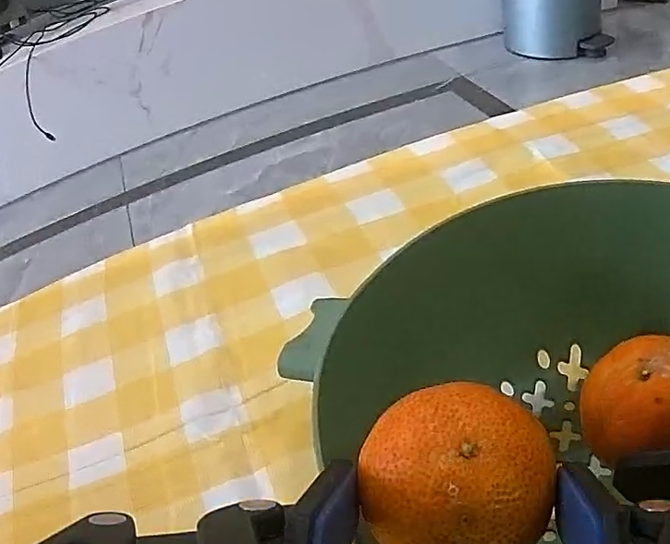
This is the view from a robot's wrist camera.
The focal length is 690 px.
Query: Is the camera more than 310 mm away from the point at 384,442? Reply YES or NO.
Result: NO
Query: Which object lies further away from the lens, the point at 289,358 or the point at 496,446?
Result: The point at 289,358
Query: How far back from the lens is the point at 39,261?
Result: Roughly 1280 mm
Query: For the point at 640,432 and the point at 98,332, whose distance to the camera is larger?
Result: The point at 98,332
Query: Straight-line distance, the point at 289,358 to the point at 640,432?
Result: Roughly 107 mm
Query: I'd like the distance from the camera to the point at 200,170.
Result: Roughly 1410 mm
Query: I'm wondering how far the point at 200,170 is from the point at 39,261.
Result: Roughly 380 mm
